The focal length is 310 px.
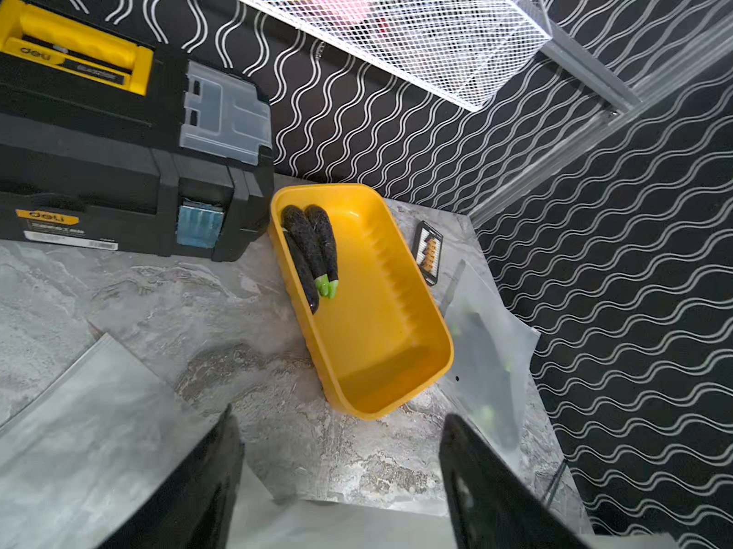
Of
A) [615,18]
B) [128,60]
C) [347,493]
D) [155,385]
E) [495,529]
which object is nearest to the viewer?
[495,529]

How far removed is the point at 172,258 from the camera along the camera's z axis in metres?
0.410

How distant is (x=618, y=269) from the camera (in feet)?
2.215

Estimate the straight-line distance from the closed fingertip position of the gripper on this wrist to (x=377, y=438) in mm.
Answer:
426

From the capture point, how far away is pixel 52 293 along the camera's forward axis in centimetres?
32.4

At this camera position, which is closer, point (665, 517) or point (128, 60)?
point (128, 60)

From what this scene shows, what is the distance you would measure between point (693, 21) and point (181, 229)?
33.37 inches

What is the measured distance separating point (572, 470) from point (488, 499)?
0.844m

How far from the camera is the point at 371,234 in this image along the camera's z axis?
2.055 ft

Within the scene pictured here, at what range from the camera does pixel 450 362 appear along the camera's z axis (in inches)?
20.73

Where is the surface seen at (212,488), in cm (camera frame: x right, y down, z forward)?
(-3.8, 4.9, 7.4)

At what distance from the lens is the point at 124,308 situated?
35.8 cm

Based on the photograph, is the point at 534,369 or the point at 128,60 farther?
the point at 534,369

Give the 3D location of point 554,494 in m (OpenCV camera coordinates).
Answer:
(0.354, 0.392, 0.637)

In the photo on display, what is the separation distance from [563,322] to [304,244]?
62.9cm

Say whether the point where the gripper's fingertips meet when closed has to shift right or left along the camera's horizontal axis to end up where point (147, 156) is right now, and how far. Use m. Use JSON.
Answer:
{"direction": "left", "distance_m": 0.197}

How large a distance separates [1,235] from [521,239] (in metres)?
0.979

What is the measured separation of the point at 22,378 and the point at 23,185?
7.15 inches

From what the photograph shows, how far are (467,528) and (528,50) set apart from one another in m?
0.433

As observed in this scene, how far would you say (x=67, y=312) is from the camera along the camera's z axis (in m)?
0.326

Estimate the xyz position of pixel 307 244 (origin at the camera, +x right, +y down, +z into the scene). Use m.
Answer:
(-0.101, -0.048, 0.503)

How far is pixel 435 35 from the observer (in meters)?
0.314

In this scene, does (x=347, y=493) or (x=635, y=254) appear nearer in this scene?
(x=347, y=493)

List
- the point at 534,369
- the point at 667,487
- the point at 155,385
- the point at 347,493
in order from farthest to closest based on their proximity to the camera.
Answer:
the point at 534,369 > the point at 667,487 > the point at 347,493 > the point at 155,385

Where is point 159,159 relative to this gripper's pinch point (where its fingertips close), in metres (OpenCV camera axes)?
(-0.188, -0.148, 0.174)

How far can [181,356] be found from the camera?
37.3 centimetres

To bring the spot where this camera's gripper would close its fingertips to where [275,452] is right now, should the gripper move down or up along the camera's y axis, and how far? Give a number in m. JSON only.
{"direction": "down", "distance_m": 0.165}
